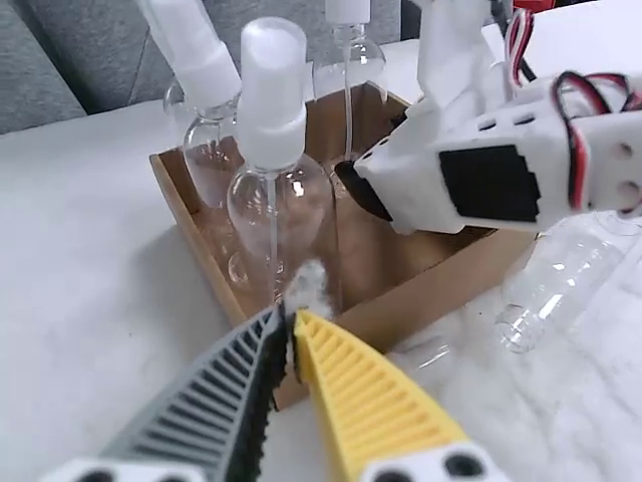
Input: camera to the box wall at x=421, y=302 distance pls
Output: Roughly 0.24 m.
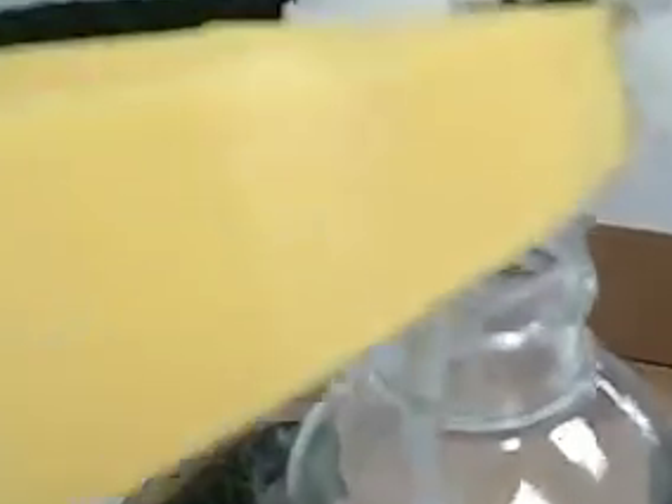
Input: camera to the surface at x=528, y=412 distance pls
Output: Roughly 0.10 m.
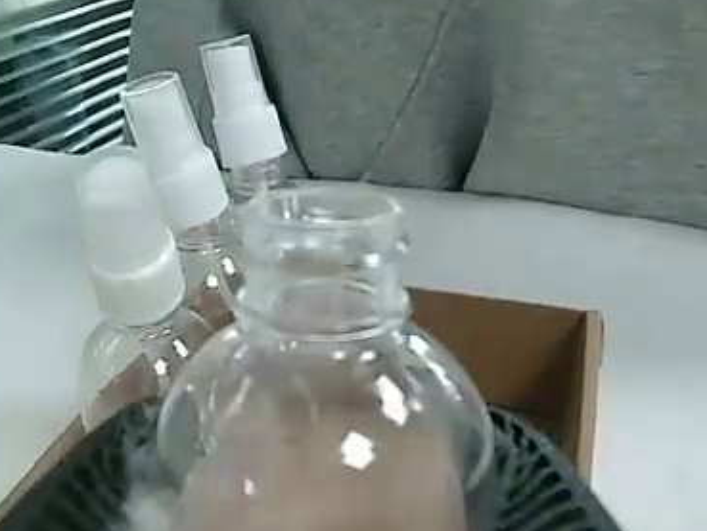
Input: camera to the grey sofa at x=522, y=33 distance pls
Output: Roughly 0.47 m.
